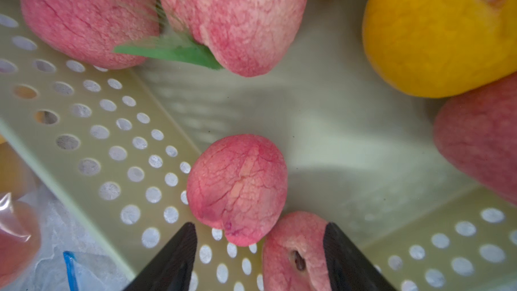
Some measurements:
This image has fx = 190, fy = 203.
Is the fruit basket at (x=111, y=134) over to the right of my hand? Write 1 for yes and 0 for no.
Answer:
0
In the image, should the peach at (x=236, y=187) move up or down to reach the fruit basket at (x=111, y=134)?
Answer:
up
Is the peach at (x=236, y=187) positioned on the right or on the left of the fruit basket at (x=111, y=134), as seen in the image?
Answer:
right
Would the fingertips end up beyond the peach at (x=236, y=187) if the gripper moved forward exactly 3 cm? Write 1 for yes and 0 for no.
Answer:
1
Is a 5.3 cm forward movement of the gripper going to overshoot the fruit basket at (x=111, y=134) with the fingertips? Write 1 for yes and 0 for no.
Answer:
1
